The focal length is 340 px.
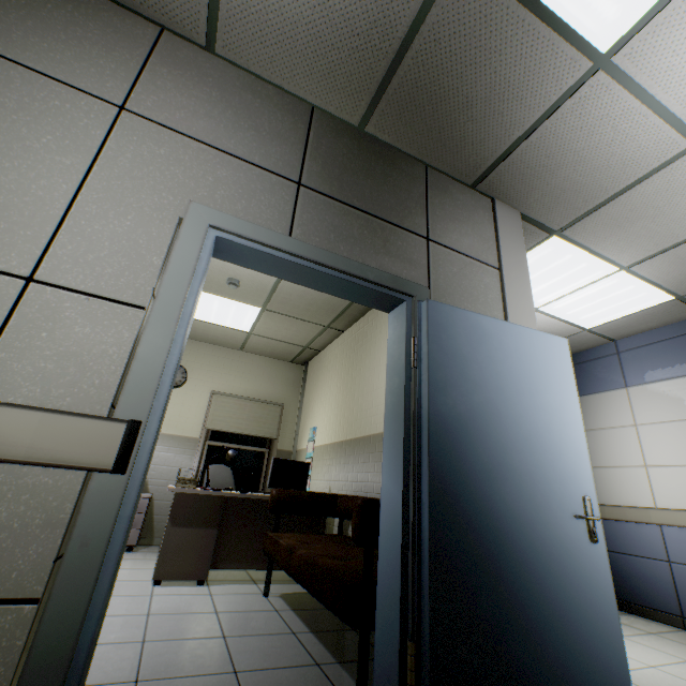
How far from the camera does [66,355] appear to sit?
4.13ft

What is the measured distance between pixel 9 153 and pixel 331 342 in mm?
4647

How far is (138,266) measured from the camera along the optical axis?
147cm

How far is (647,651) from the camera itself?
2869mm

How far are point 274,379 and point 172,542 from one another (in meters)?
3.56

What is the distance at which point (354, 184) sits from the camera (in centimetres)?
220

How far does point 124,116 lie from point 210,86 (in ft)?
1.83

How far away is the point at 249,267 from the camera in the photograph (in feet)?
6.18

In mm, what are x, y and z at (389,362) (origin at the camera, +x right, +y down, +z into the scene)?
(278, 118, 2047)

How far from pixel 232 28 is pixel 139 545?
613cm

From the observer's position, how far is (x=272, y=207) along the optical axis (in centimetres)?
187

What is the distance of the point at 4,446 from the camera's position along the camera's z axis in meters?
1.07

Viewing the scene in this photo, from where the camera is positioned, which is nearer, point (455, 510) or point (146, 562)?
point (455, 510)

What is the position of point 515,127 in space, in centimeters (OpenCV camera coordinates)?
(114, -143, 227)

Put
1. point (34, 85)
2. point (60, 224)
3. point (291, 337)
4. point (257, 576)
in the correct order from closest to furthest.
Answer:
point (60, 224), point (34, 85), point (257, 576), point (291, 337)

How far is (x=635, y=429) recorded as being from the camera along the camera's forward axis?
173 inches

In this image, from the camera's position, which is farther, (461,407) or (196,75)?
(196,75)

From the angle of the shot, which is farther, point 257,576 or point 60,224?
point 257,576

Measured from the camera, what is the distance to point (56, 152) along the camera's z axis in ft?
4.86

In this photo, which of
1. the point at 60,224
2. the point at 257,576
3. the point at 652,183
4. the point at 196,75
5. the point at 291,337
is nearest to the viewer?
the point at 60,224

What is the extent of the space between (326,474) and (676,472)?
4131 mm

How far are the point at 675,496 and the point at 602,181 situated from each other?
3.70m

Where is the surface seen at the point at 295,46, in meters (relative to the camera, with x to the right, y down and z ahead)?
(-0.27, -1.70, 1.97)
